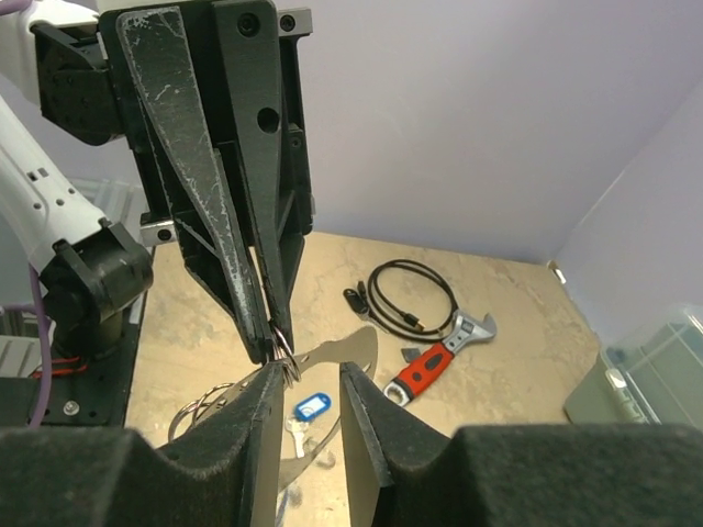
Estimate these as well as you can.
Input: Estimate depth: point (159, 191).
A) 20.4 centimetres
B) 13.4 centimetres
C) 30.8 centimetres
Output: A)
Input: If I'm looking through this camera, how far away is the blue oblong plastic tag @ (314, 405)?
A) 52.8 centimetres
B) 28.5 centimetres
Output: A)
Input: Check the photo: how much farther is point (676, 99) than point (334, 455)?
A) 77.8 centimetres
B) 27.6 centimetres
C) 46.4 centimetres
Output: B)
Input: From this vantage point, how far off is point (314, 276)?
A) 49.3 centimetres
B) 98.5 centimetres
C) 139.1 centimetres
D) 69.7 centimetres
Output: D)
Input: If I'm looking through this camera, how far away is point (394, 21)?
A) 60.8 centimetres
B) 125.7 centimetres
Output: A)
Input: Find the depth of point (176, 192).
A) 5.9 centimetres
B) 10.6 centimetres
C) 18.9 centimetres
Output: C)
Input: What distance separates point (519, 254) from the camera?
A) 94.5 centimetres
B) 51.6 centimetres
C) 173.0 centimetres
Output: A)
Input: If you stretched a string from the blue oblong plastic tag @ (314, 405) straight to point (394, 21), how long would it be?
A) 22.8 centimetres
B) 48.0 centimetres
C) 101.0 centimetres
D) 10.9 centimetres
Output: B)
